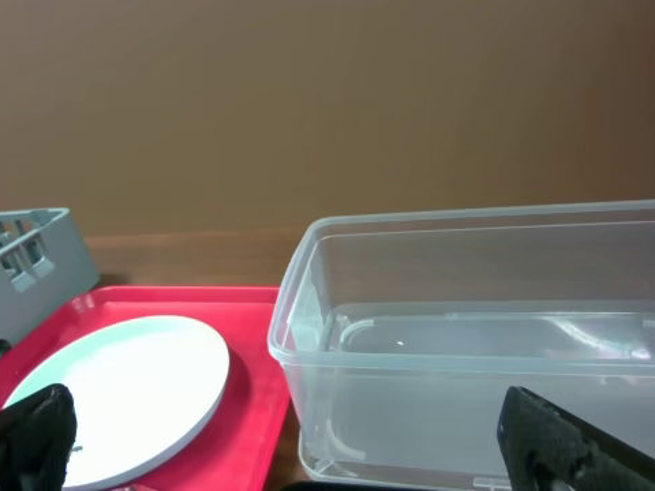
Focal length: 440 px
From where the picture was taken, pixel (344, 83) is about 0.540 m away.
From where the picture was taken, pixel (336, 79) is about 0.539 m away.
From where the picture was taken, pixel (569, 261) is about 0.368 m away.
